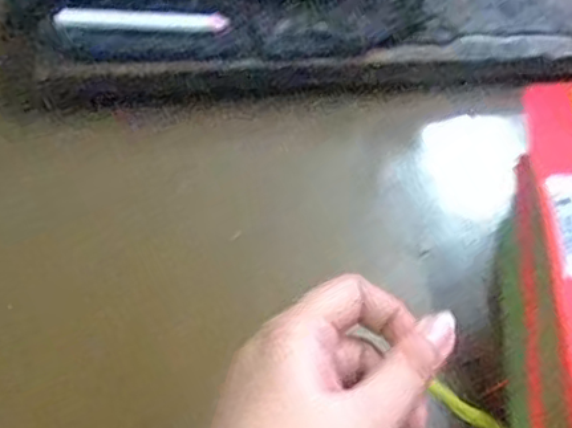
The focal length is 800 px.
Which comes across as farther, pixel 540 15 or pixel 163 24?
pixel 540 15

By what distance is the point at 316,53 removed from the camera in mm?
503

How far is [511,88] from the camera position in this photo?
0.52 m

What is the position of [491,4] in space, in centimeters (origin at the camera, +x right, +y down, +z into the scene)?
(14.6, -14.9, 55.2)

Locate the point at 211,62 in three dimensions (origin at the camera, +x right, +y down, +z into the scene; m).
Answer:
(-0.045, -0.093, 0.499)

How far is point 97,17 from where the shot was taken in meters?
0.48

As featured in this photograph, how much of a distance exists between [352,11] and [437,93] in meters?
0.08

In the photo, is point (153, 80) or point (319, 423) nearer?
point (319, 423)

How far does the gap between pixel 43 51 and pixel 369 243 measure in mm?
241

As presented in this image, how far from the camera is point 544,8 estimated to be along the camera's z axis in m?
0.55

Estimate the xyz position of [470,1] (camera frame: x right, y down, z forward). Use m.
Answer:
(0.130, -0.150, 0.548)

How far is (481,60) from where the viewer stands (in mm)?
515

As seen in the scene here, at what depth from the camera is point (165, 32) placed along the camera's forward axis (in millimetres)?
488

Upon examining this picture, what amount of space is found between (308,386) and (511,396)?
0.515 feet

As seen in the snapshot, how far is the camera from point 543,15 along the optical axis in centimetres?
54.7

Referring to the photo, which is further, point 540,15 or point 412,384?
point 540,15

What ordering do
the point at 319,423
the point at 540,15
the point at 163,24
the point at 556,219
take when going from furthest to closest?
the point at 540,15 → the point at 163,24 → the point at 556,219 → the point at 319,423

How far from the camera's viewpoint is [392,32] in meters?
0.51

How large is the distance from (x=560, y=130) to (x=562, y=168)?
0.02 metres

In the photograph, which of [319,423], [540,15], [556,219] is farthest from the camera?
[540,15]

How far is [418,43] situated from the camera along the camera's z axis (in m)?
0.51

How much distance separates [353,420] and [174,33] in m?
0.31

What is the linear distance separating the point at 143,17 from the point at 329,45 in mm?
113
